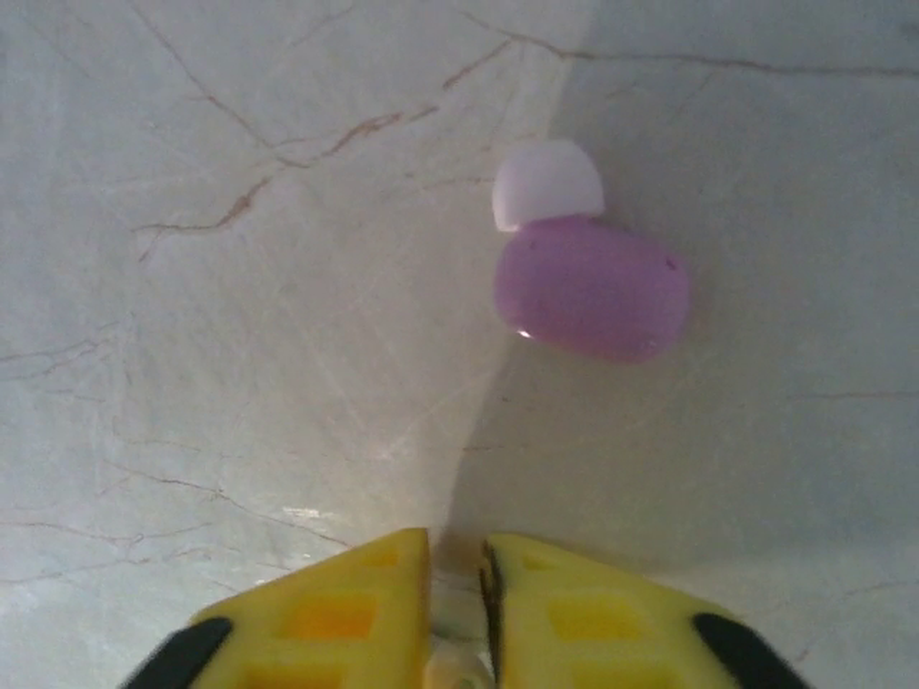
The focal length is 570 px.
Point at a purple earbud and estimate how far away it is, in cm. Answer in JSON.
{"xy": [582, 286], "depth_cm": 5.8}
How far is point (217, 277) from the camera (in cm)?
9.1
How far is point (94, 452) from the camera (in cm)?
11.7
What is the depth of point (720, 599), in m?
0.081
